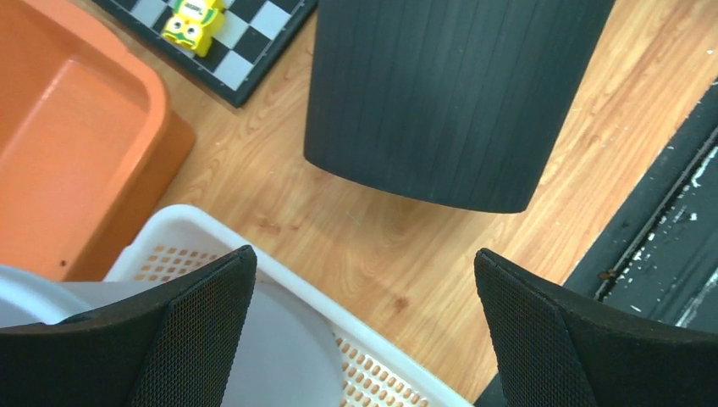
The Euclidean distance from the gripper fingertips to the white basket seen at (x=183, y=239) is 256 millimetres.
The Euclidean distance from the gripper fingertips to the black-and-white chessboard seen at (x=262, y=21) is 372 millimetres.
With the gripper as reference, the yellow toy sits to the left.
